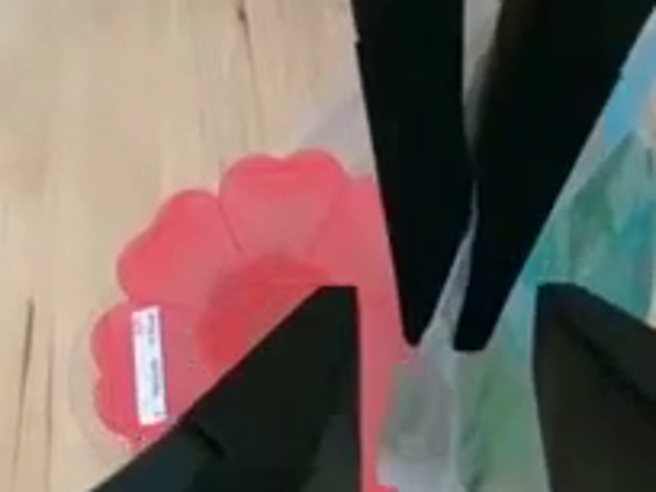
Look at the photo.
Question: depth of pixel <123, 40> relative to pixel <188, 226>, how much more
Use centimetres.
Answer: Just about 9.1 centimetres.

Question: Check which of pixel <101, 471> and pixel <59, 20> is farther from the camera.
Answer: Pixel <59, 20>, I'd say.

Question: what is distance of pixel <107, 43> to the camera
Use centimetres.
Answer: The depth is 44.8 centimetres.

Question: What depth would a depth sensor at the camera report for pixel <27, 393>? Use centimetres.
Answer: Approximately 38.7 centimetres.

